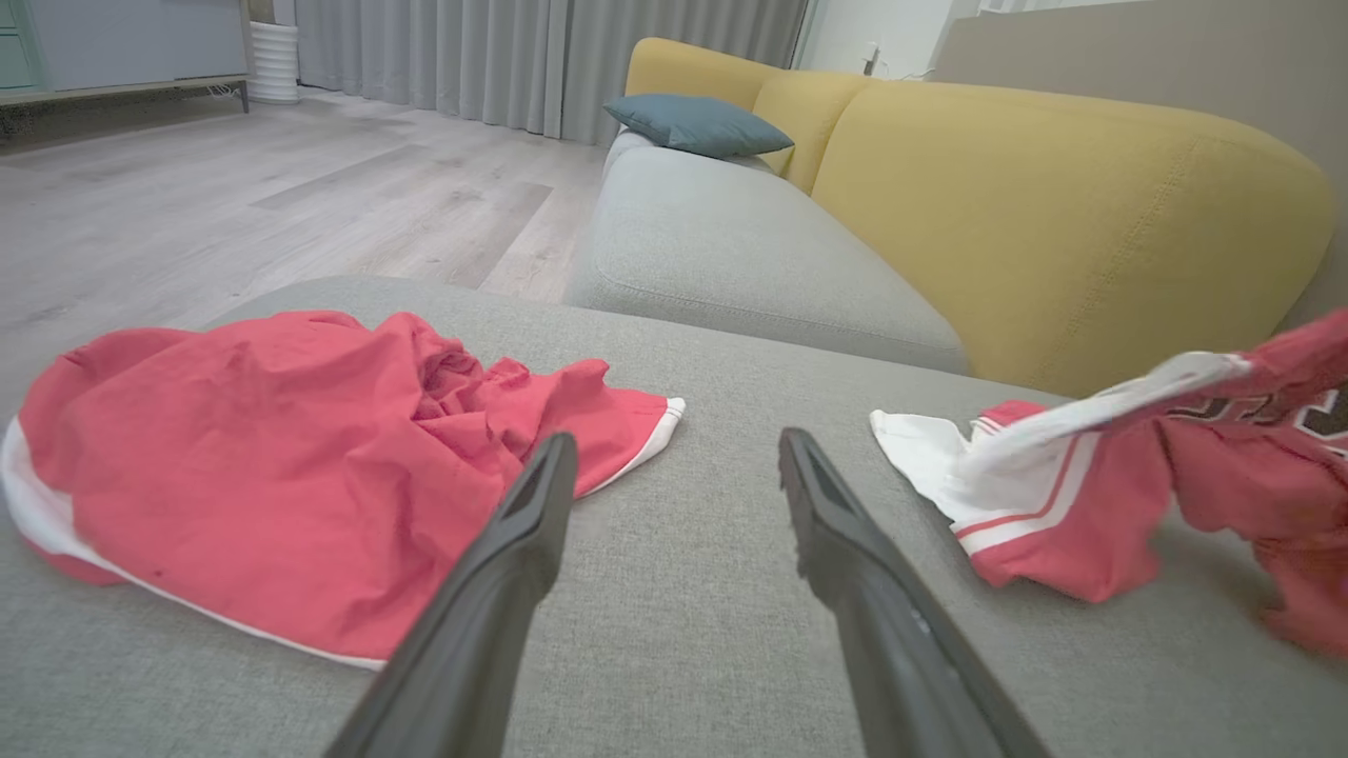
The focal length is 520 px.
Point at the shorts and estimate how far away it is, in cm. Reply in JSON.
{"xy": [263, 462], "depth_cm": 20.7}
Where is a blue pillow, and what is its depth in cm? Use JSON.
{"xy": [694, 124], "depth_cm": 155.3}
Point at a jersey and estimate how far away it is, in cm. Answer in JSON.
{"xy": [1212, 473], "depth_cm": 25.6}
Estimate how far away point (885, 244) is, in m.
1.066
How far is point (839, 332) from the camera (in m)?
0.655
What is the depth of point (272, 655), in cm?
17.0
